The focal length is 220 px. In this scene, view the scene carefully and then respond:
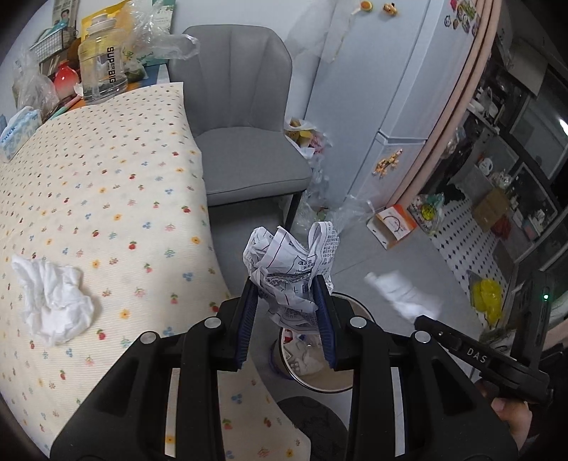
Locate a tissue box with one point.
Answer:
(18, 131)

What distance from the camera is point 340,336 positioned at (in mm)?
71

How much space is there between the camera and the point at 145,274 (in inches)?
5.13

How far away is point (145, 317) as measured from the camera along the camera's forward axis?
11.2 centimetres

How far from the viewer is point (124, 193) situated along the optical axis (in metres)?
0.168

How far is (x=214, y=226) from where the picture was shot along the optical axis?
1043mm

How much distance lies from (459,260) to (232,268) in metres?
1.635

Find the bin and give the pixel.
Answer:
(321, 358)

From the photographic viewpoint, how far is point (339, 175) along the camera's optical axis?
1070 millimetres

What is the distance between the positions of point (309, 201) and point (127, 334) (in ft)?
3.262

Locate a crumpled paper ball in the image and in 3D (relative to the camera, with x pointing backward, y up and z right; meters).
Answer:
(293, 270), at (-0.113, -0.022, 0.005)

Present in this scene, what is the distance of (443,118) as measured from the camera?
2.632 ft

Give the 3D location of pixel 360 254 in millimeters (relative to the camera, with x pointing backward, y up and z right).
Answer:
(-1121, -148, 414)

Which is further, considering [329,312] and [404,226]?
[404,226]

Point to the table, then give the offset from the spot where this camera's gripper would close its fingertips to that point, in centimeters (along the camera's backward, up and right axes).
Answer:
(107, 184), offset (-3.9, 7.9, -18.4)

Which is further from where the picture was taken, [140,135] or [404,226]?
[404,226]

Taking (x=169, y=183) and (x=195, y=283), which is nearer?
(x=195, y=283)

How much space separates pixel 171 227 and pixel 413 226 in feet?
4.541

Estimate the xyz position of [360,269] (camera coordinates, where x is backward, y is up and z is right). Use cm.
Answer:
(-106.1, -21.8, 39.5)

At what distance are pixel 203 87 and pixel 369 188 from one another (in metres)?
0.870

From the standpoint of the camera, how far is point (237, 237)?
1038mm
